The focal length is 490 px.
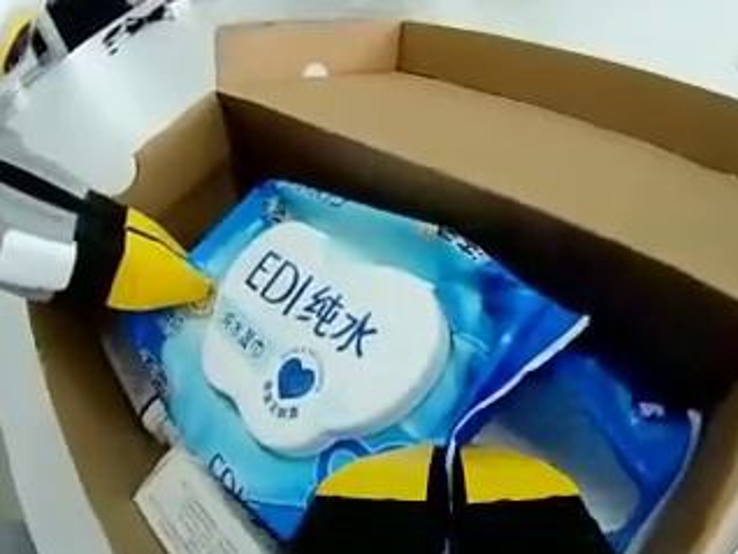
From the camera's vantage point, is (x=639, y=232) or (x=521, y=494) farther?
(x=639, y=232)

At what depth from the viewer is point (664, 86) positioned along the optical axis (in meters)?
0.210

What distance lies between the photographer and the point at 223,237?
22.2 cm

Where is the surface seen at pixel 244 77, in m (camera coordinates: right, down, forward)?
(-0.080, -0.120, 0.277)

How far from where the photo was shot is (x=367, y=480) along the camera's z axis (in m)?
0.095

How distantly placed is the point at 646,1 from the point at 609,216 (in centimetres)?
40.2

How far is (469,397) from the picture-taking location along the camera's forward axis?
5.02 inches

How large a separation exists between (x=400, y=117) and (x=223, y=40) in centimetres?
12.9

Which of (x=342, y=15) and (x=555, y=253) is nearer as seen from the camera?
(x=555, y=253)

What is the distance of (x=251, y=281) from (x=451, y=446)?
0.114 m

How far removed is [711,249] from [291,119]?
0.178 meters

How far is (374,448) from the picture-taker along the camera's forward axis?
5.28 inches

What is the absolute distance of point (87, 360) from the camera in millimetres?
215

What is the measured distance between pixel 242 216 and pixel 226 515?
13.8cm

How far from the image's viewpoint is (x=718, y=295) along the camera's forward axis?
9.9 centimetres

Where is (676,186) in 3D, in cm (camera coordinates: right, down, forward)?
(12.5, -3.6, 16.9)

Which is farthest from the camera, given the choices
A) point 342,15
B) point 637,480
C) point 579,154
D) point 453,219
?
point 342,15

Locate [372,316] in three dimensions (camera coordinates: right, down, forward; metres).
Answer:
(0.001, 0.013, 0.155)

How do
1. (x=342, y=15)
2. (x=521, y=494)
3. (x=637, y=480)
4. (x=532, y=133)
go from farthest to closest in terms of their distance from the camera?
(x=342, y=15), (x=532, y=133), (x=637, y=480), (x=521, y=494)

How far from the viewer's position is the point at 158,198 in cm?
26.8

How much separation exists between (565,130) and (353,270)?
14.1cm

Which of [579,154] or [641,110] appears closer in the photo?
[579,154]

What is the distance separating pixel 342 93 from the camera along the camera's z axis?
0.844 feet
